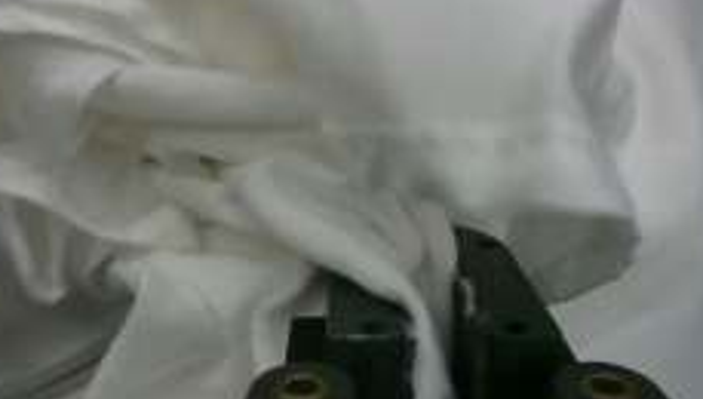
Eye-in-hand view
How far off is the point at (75, 32) from whoever took this picture? No need to be exact. Reply in plain English.

About 101 mm from the camera.

Depth reading at the point at (228, 35)? No need to be exact. Reply in plain English.

About 107 mm.

The point at (357, 299) closer than 200 mm to the lens? Answer yes or no.

yes

Depth of the point at (127, 253) from the viewer? No need to be exact. Reply in plain English.

It's 103 mm away.

From the camera, how far is the point at (38, 115)? No need to be exact. Reply in plain English.

The camera is 101 mm from the point at (38, 115).

What is the depth value of the point at (237, 256)? No need to be exact. Reply in plain English.

The depth is 103 mm.

camera to the point at (182, 210) distance pls
No need to be exact. Reply in plain English.

The point at (182, 210) sits about 107 mm away.

